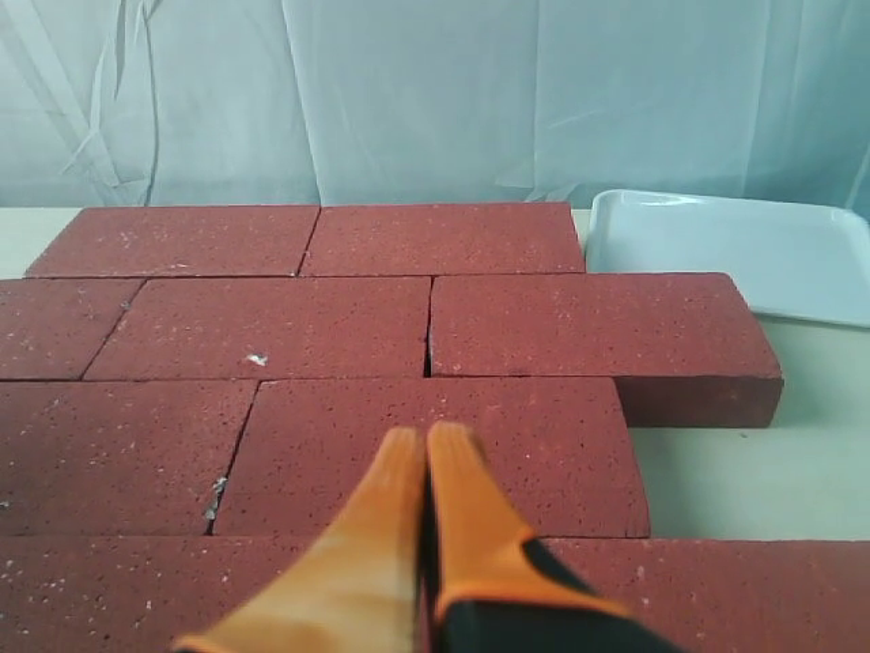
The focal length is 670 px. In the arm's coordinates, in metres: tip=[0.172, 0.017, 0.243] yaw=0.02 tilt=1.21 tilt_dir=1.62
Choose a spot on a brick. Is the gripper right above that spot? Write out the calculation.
Brick: pixel (435, 404)
Spot straight below the gripper: below the image
Error right in the image: about -0.010 m
Error up in the image: about 0.210 m
Image right, in the arm's axes = (cos(yaw), sin(yaw)) = (cos(0.02), sin(0.02)) = (1.000, 0.020)
Image up, in the arm's axes = (-sin(yaw), cos(yaw)) = (-0.020, 1.000)
Move = error right * image right + error up * image up = -0.010 * (1.000, 0.020) + 0.210 * (-0.020, 1.000) = (-0.014, 0.210) m
Target = tip + move = (0.172, 0.017) + (-0.014, 0.210) = (0.158, 0.227) m
Length of the move = sqrt((-0.014)^2 + 0.210^2) = 0.210 m
Lined up (within 0.02 m)? 0.210 >= 0.02, so no
